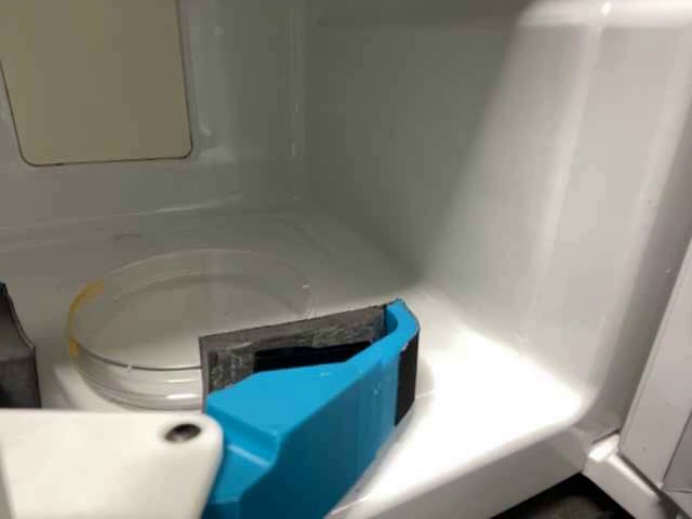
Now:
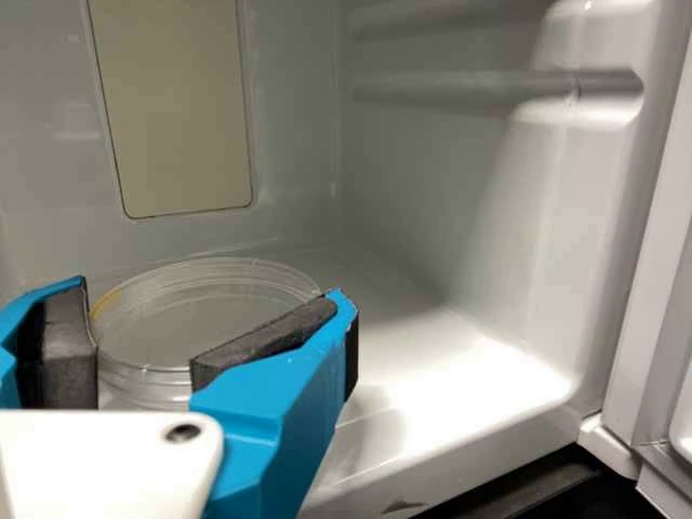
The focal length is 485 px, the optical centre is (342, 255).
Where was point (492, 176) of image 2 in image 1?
[487, 113]
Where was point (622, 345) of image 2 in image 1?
[659, 350]
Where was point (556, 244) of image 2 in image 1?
[574, 205]
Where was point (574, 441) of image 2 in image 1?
[580, 471]
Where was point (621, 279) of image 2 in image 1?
[668, 256]
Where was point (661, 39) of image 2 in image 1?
out of view
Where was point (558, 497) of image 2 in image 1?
out of view
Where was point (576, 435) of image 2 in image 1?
[583, 463]
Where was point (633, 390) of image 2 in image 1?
[671, 414]
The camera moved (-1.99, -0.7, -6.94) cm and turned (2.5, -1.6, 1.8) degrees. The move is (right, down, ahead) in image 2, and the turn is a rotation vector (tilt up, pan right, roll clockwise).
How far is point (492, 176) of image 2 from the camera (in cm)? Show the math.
Same point in image 1: (487, 113)
Lens distortion: small
Without the rotation = (487, 113) rotated by (-2.5, 1.6, -1.8) degrees = (496, 130)
Shift in y = 130 − 176 = -46 px
Pixels from centre = 130 − 255 = -125 px
Depth = (focal length × move down − pixels from centre × move ahead) ÷ shift = (485 × (-0.7) − (-125) × (-6.94)) ÷ (-46) = (-339.5 − 867.5) ÷ (-46) = -1207 ÷ (-46) = 26.2 cm
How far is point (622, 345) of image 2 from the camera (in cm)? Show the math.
Same point in image 1: (659, 350)
Lens distortion: small
Without the rotation = (659, 350) rotated by (-2.5, 1.6, -1.8) degrees = (685, 364)
Shift in x = 685 − 622 = 63 px
Pixels from centre = 685 − 342 = 343 px
Depth = (focal length × move right − pixels from centre × move ahead) ÷ shift = (485 × (-1.99) − 343 × (-6.94)) ÷ 63 = (-965.15 − (-2380.42)) ÷ 63 = 1415.27 ÷ 63 = 22.5 cm
